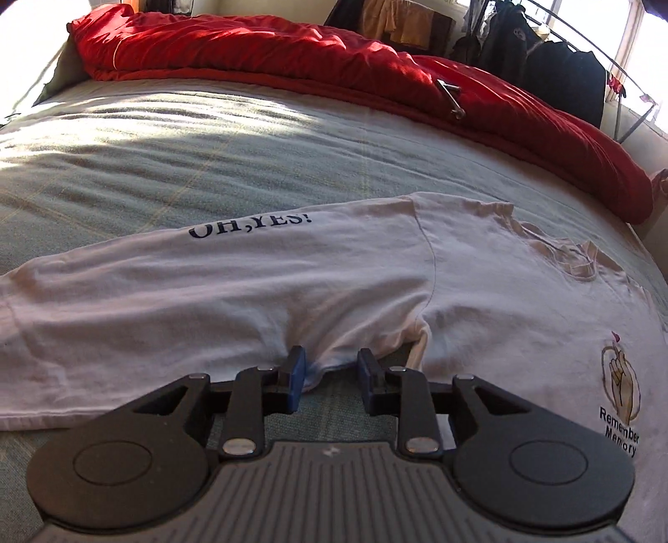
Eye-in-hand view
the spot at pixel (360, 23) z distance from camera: 116 centimetres.
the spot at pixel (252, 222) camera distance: 22 centimetres.
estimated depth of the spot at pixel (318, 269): 20 centimetres.
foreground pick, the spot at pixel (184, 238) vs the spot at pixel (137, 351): The spot at pixel (137, 351).
